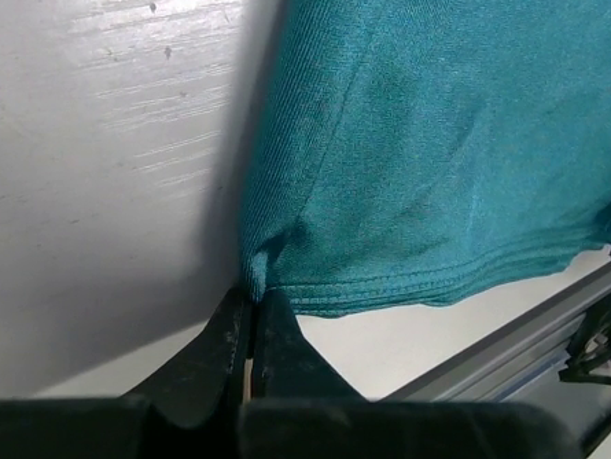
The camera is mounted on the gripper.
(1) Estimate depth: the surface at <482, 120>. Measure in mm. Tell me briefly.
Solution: About 168 mm.
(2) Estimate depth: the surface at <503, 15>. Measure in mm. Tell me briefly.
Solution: About 145 mm.
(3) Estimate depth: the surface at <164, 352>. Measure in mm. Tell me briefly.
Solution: About 146 mm.
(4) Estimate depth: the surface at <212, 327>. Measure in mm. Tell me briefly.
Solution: About 110 mm.
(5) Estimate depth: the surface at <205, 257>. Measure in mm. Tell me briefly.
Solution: About 134 mm.
